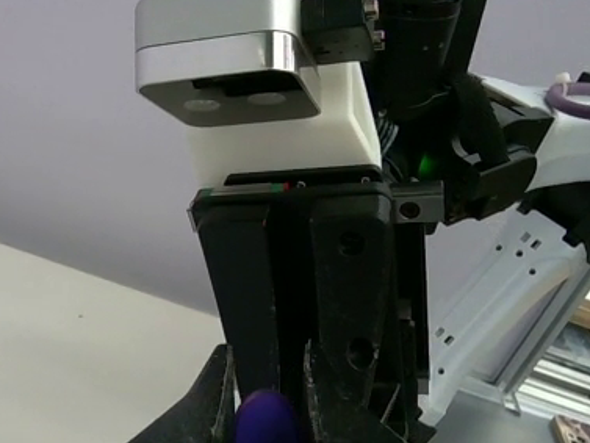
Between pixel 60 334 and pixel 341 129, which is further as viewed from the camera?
pixel 60 334

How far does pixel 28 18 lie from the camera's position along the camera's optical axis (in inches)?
28.24

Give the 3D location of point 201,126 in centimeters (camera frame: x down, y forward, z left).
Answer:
(-2.7, 17.8, 2.7)

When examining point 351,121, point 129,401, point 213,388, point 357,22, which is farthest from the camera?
point 129,401

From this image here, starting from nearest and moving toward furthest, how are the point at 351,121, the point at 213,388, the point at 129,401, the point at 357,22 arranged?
the point at 213,388
the point at 357,22
the point at 351,121
the point at 129,401

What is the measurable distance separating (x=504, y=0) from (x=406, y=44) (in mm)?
525

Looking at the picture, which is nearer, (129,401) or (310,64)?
(310,64)

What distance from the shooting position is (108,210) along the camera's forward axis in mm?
807

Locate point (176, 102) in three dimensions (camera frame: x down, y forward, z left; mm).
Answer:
(-30, 160, 31)

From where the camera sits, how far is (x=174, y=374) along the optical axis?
0.66 m

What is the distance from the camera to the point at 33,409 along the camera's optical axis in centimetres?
55.3

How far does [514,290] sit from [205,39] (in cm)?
41.3

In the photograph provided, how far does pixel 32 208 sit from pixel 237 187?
0.70 m

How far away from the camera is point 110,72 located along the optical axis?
29.04 inches

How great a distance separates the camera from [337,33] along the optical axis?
0.15 meters

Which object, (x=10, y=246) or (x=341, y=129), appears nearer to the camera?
(x=341, y=129)

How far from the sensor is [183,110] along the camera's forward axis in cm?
16.5

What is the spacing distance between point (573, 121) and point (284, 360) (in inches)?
10.60

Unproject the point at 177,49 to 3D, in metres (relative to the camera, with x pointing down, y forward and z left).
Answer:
(-0.040, 0.149, 0.028)

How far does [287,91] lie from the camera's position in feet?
0.51

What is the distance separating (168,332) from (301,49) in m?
0.62

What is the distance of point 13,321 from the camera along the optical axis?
0.65 metres

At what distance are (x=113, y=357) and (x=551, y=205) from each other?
46.0cm
